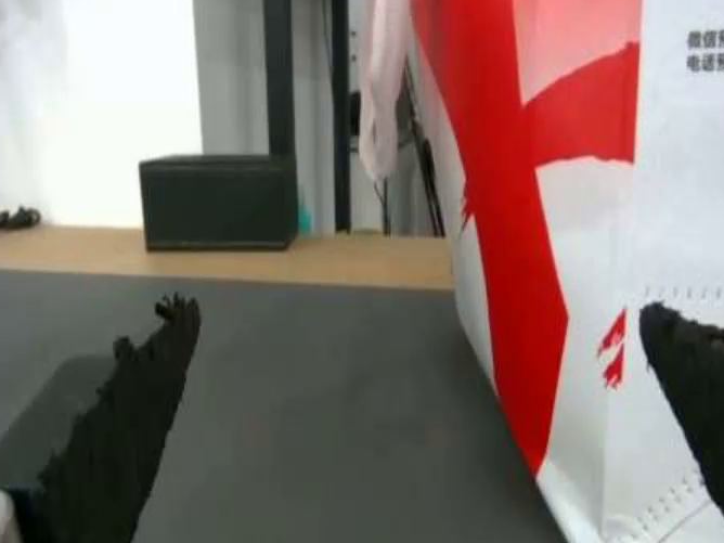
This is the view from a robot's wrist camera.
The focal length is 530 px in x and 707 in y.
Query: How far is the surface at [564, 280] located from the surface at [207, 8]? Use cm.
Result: about 83.4 centimeters
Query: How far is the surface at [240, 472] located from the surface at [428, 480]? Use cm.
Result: about 10.7 centimeters
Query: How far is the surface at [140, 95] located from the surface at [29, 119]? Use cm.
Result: about 21.3 centimeters
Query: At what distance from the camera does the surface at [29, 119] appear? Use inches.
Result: about 36.8 inches
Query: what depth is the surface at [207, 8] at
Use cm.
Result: about 89.9 centimeters
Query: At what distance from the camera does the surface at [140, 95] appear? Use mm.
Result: about 893 millimeters
